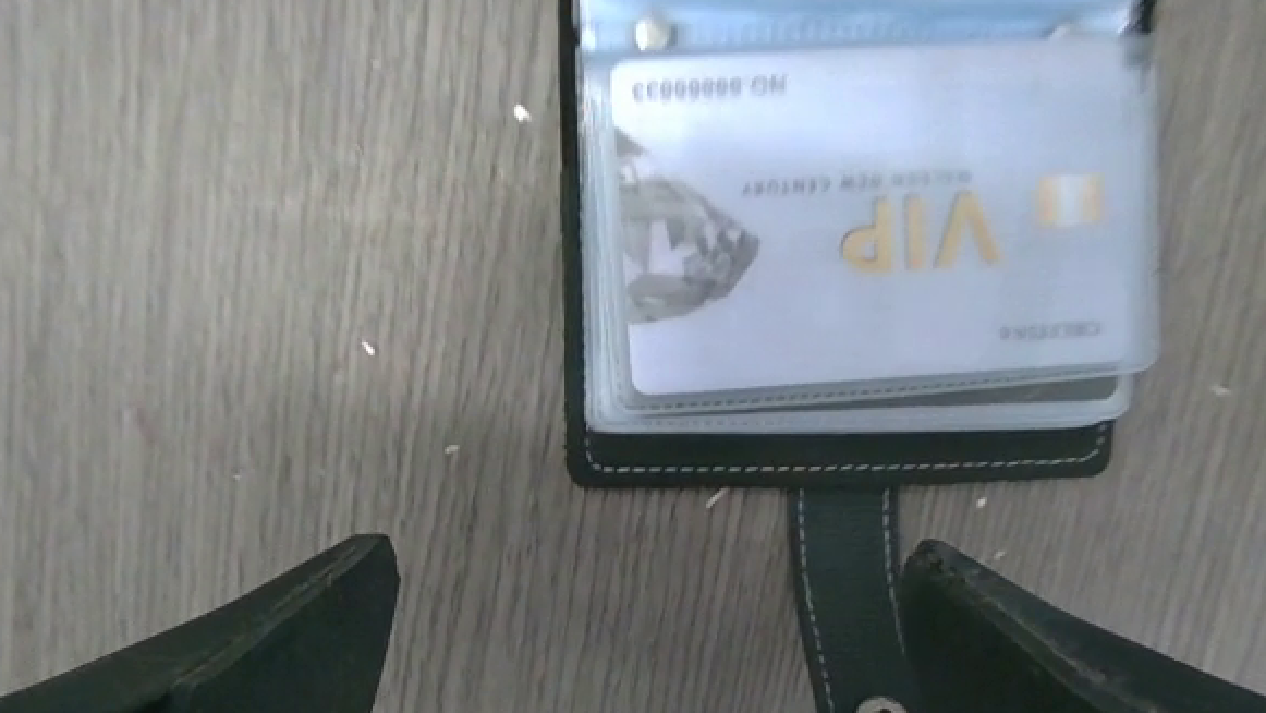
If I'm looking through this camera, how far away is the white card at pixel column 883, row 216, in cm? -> 15.5 centimeters
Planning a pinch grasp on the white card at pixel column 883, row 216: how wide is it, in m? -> 0.055 meters
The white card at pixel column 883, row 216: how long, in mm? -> 92 millimeters
